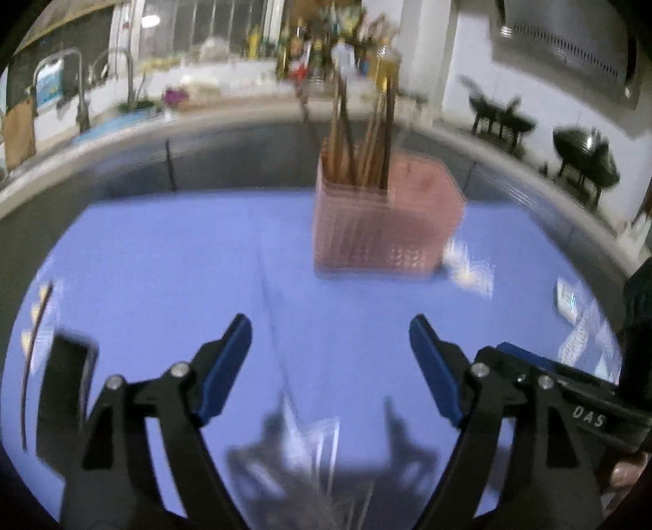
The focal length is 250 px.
depth of pixel (307, 449)	15.1 centimeters
deeper of pixel (406, 420) and pixel (376, 346)	pixel (376, 346)
3D distance between pixel (347, 442) and pixel (376, 346)	9.8 centimeters
pixel (347, 442) vs pixel (181, 413) farther	pixel (347, 442)
depth of pixel (283, 278)	27.5 centimeters
